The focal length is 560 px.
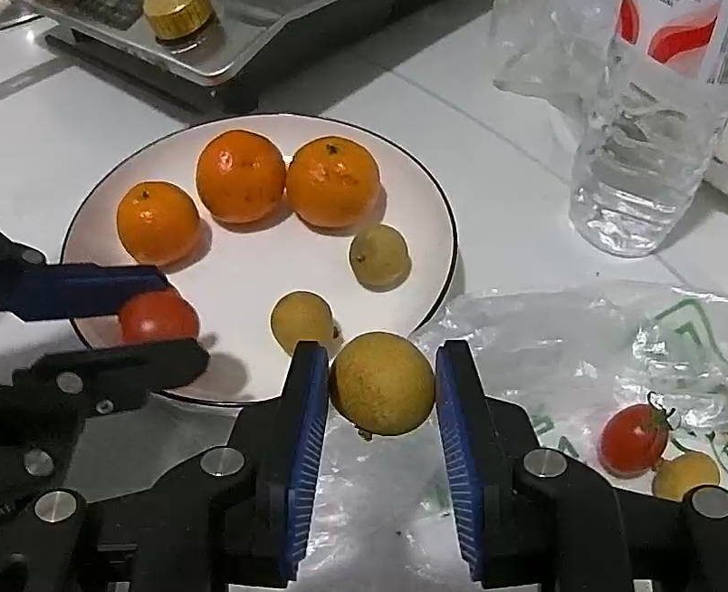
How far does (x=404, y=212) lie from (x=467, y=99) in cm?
15.5

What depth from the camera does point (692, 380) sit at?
200 millimetres

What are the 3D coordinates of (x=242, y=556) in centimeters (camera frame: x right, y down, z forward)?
(-1.7, 3.7, 7.2)

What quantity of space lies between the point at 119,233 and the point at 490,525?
8.51 inches

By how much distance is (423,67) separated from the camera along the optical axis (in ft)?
1.316

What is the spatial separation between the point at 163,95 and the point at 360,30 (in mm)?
160

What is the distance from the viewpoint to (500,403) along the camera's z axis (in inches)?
4.06

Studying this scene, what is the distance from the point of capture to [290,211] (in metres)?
0.279

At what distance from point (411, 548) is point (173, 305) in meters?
0.116

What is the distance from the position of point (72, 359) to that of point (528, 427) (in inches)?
4.59

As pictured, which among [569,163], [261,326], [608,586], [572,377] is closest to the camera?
[608,586]

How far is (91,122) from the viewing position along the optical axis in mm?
346

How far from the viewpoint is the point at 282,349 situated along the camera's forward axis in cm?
22.7

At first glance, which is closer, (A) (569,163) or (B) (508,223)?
(B) (508,223)

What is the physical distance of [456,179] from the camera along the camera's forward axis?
31.3 cm

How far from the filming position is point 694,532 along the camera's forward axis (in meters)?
0.063

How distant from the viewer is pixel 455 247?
23.1cm

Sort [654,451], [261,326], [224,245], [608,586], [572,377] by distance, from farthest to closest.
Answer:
[224,245]
[261,326]
[572,377]
[654,451]
[608,586]

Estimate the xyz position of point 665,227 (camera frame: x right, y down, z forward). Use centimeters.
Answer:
(15.8, -3.2, 26.1)

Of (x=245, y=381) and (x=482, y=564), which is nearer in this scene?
(x=482, y=564)

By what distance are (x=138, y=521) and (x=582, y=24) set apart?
1.053 ft

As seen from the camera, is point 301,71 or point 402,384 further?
point 301,71

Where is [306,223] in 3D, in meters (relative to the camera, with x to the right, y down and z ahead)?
(-0.029, -0.036, 0.275)
